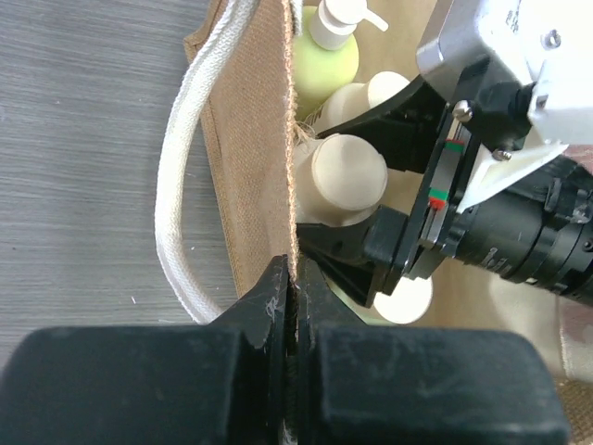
**What is the distance between the white-capped bottle at (x=405, y=300) and point (x=129, y=56), measured point to point?
A) 33.2 centimeters
B) 72.5 centimeters
C) 158.0 centimeters**
A)

**How far into the scene is the white-capped bottle at (x=405, y=300), counting from the camera?
A) 69.6 centimeters
B) 33.2 centimeters
C) 48.1 centimeters
D) 23.0 centimeters**
D)

**Seen from the camera, which is farther off, the cream-capped bottle at (x=384, y=88) or point (x=137, y=268)?
A) the cream-capped bottle at (x=384, y=88)
B) point (x=137, y=268)**
B)

